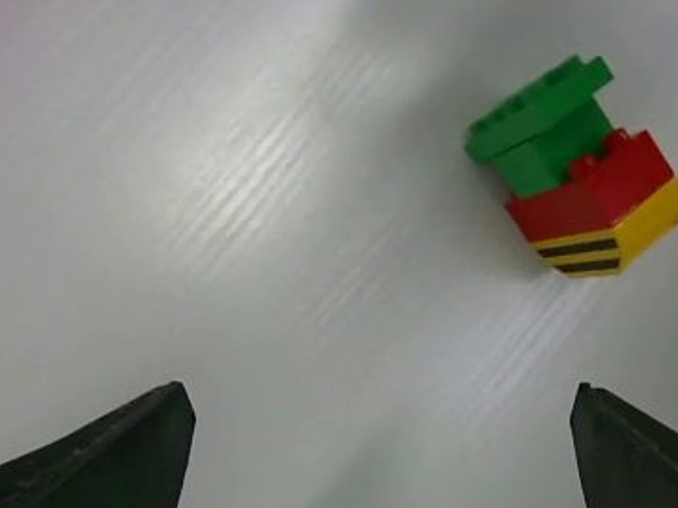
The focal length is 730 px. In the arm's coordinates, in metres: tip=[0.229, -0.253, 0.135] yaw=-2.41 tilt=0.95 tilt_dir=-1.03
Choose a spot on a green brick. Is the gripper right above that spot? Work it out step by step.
Green brick: pixel (565, 86)
Where the gripper would land: (303, 378)
Error right in the picture ~ 0.076 m
Error up in the picture ~ 0.095 m
Picture right, in the arm's axes = (cos(yaw), sin(yaw)) = (cos(-2.41), sin(-2.41)) = (-0.744, -0.668)
Picture up, in the arm's axes = (-sin(yaw), cos(yaw)) = (0.668, -0.744)
Move = error right * picture right + error up * picture up = 0.076 * (-0.744, -0.668) + 0.095 * (0.668, -0.744) = (0.007, -0.121) m
Goal = tip + move = (0.229, -0.253) + (0.007, -0.121) = (0.236, -0.374) m
Length of the move = sqrt(0.007**2 + (-0.121)**2) = 0.121 m
Lined up (within 0.02 m)? 0.121 >= 0.02, so no
